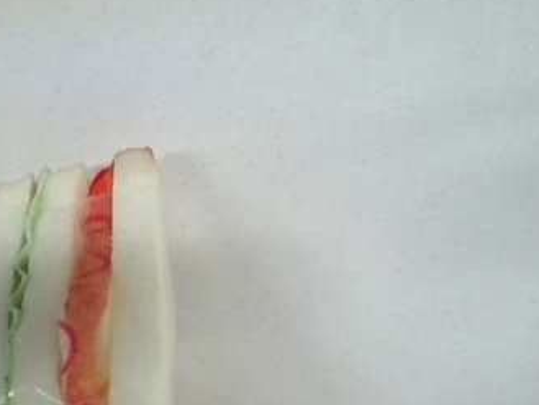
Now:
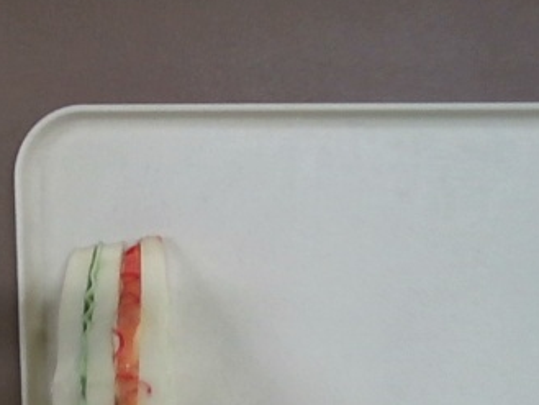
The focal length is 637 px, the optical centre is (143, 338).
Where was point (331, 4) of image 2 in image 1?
out of view
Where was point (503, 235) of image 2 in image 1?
out of view
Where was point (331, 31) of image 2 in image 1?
out of view
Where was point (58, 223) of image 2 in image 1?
out of view
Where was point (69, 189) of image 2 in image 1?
out of view
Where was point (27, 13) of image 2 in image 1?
out of view
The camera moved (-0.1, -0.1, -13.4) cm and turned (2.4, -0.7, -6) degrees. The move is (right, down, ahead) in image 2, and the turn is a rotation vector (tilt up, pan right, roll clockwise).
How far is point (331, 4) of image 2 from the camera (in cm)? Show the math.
Same point in image 1: out of view, so can't triangulate
Depth: about 29.7 cm
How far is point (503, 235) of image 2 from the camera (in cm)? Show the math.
Same point in image 1: out of view, so can't triangulate
Depth: about 30.9 cm
